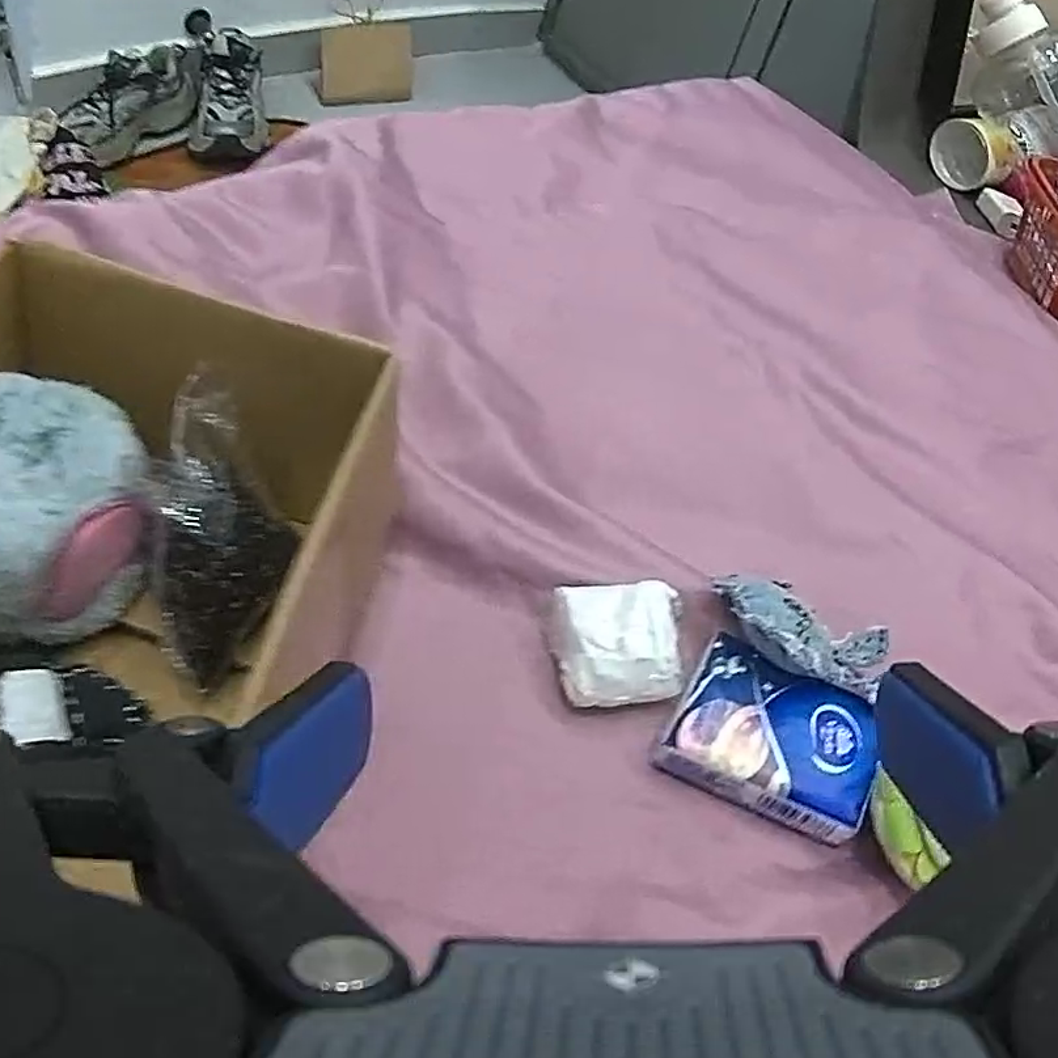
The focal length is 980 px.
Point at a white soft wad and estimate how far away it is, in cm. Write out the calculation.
Pixel: (620, 647)
Opposite edges: (552, 649), (681, 639)
Size in the image = sqrt((681 - 552)**2 + (649 - 639)**2) = 129 px
Real size ~ 4.4 cm
Depth = focal length * real size / size in the image = 980 * 4.4 / 129 = 33.4 cm
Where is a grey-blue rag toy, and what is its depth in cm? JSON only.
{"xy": [790, 621], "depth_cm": 32.0}
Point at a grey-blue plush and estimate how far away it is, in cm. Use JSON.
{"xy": [11, 529], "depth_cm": 24.1}
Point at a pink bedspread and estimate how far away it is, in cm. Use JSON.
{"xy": [705, 359], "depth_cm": 46.7}
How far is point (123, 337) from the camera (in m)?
0.303
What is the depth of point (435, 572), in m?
0.354
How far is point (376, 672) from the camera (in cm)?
32.0
